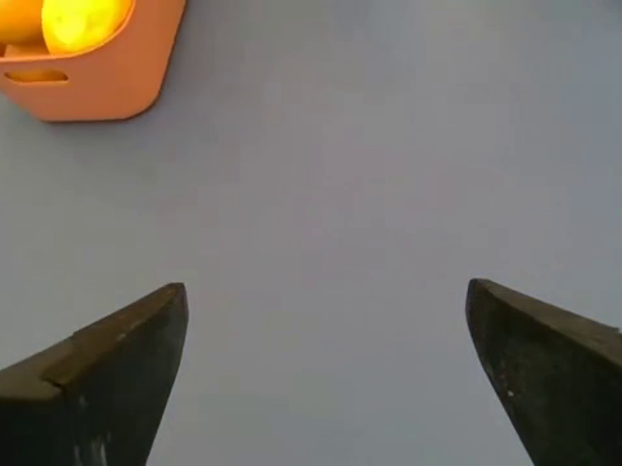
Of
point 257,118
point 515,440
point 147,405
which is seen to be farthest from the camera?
point 257,118

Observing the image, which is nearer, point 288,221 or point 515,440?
point 515,440

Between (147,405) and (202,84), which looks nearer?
(147,405)

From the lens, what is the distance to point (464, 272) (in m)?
0.26

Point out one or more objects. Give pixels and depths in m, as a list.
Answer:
- table [319,387]: 0.237 m

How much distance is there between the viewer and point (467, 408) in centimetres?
22.7

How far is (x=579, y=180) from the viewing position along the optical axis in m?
0.28

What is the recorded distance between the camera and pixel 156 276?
0.27m

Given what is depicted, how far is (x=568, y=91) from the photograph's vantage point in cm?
30.6

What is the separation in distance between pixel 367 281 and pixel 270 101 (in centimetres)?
16.3

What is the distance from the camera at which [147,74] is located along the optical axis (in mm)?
317

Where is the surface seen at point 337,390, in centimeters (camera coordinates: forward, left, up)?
(23.6, -1.4, -8.7)

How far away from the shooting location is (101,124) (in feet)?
1.10

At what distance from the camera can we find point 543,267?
25.5 cm

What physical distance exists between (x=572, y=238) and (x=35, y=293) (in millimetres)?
347

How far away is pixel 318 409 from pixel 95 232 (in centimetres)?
19.6

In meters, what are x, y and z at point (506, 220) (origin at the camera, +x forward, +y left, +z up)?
(0.269, -0.120, 0.008)

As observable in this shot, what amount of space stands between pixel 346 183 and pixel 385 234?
1.81 inches
